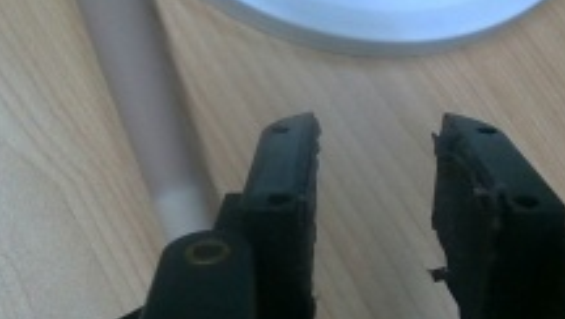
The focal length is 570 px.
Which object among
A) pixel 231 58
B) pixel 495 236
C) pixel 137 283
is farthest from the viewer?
pixel 231 58

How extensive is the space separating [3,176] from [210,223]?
0.214ft

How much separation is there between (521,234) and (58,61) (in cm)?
16.2

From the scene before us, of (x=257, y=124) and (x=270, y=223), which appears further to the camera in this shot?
(x=257, y=124)

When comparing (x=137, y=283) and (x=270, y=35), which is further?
(x=270, y=35)

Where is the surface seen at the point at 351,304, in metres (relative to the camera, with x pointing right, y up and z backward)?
(0.022, -0.046, -0.183)

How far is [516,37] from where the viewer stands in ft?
0.698

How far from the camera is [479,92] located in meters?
0.206

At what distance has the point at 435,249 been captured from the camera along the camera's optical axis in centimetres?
19.0

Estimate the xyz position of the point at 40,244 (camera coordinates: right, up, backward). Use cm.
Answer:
(-7.2, -2.5, -17.6)

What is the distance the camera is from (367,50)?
0.199 metres

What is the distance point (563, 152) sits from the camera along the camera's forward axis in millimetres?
204

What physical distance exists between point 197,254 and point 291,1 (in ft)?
0.457

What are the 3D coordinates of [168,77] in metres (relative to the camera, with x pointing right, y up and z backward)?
(-0.037, 0.027, -0.189)

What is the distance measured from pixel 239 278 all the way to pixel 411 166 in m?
0.139

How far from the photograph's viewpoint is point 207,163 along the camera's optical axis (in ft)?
0.617

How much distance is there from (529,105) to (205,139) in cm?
12.0

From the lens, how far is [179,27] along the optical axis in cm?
19.8

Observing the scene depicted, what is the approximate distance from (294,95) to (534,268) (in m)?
0.132

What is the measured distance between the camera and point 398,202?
192mm

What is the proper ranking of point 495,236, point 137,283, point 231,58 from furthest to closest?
point 231,58
point 137,283
point 495,236

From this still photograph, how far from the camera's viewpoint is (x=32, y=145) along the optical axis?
183 millimetres

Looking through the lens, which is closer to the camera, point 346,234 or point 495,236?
point 495,236
